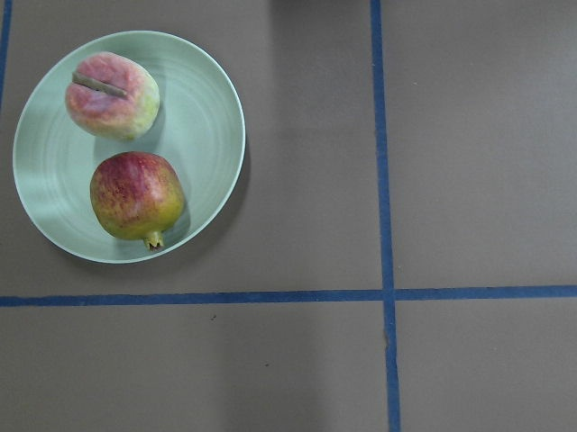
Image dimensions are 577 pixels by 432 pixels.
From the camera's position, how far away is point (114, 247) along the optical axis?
1.270 feet

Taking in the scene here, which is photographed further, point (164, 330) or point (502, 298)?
point (164, 330)

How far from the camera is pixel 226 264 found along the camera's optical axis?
39.2 cm

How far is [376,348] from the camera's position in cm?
36.7

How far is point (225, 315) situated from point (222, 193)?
0.113m

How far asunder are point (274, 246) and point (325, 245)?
4.7 cm

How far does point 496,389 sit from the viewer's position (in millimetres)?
352

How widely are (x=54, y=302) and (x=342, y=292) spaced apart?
27.7 centimetres

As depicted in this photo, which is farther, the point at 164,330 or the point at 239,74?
the point at 239,74

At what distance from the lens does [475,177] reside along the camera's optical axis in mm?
380

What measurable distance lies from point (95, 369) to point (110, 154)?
0.207 meters

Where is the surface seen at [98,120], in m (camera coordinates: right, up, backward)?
(-0.163, 0.081, -0.355)

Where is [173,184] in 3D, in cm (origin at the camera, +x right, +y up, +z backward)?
(-10.0, 2.6, -36.1)

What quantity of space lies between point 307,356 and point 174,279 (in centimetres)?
14.3

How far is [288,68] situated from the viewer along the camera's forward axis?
41.4cm

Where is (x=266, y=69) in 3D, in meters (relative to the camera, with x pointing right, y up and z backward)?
(-0.023, 0.145, -0.416)

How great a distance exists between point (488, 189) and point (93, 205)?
0.343 meters

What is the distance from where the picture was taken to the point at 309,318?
1.236 feet

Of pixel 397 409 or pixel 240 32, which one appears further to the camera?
pixel 240 32

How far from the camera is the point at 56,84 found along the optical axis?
1.359 ft

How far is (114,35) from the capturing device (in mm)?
409
